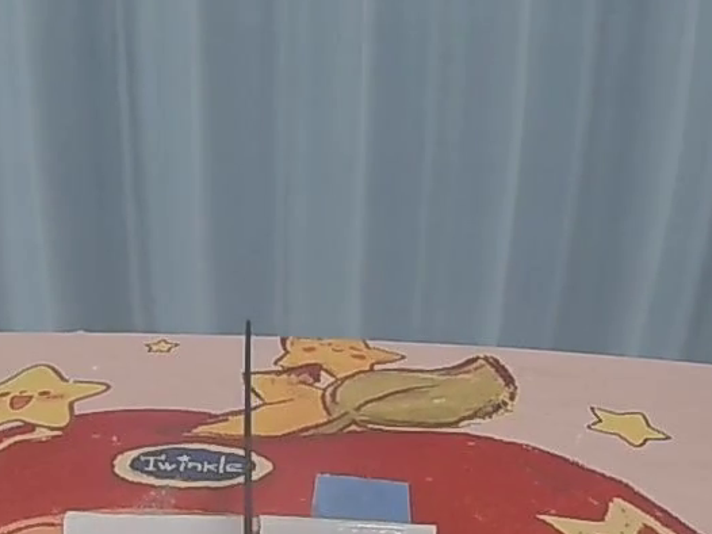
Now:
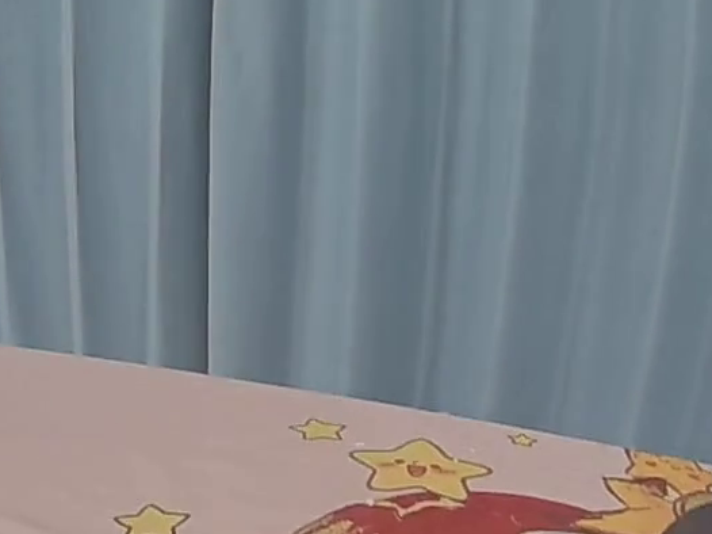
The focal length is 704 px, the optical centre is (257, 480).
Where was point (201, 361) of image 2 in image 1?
out of view
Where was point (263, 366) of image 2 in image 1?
out of view
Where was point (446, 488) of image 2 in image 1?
[46, 416]
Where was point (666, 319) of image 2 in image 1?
[374, 203]
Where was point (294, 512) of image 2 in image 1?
out of view
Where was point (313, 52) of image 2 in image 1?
out of view
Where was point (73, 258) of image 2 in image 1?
out of view
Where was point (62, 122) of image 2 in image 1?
out of view
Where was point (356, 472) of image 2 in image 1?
out of view
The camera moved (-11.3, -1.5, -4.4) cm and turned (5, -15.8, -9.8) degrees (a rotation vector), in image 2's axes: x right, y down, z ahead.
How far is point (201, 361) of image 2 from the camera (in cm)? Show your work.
In image 1: out of view, so can't triangulate
Depth by eye: about 115.1 cm
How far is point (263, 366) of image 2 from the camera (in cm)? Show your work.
In image 1: out of view, so can't triangulate
Depth by eye: about 109.0 cm
